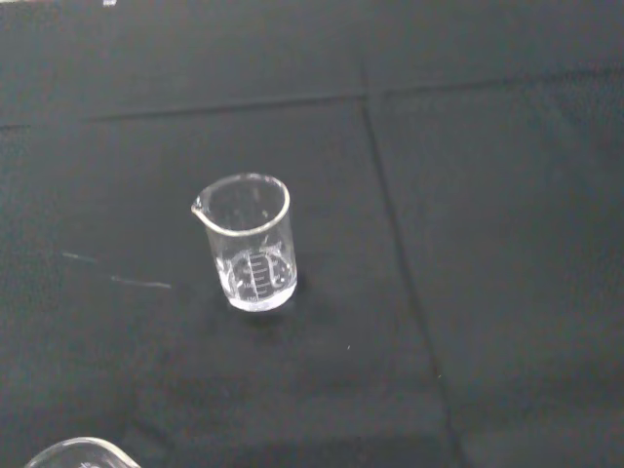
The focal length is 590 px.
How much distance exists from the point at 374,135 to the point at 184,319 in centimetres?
28.9

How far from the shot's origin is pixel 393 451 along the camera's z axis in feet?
1.322

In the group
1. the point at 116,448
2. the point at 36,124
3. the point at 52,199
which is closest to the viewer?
the point at 116,448

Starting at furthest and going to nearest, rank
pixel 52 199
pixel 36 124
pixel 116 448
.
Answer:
1. pixel 36 124
2. pixel 52 199
3. pixel 116 448

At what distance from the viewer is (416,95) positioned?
68.5 cm

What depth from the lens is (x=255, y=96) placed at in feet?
2.311

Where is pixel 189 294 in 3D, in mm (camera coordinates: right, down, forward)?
(-106, 51, 505)

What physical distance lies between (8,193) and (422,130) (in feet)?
1.420

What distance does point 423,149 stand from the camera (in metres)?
0.618

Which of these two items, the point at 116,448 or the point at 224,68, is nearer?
the point at 116,448

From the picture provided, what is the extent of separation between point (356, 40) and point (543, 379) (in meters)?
0.508

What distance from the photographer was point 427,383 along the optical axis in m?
0.436

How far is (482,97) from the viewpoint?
67.3 centimetres

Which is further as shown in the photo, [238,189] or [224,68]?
[224,68]

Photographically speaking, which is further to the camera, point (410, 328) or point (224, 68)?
point (224, 68)

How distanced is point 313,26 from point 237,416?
563 millimetres

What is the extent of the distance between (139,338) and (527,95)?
48.9 cm

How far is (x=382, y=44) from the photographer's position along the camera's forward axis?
2.516 feet

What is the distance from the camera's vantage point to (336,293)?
496mm

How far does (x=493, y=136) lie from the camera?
0.626 metres

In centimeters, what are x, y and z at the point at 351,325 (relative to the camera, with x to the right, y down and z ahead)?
(2.9, 7.2, 47.4)

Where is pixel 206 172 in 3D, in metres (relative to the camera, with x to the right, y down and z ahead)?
(-0.112, -0.065, 0.614)

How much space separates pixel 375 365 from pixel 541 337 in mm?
128
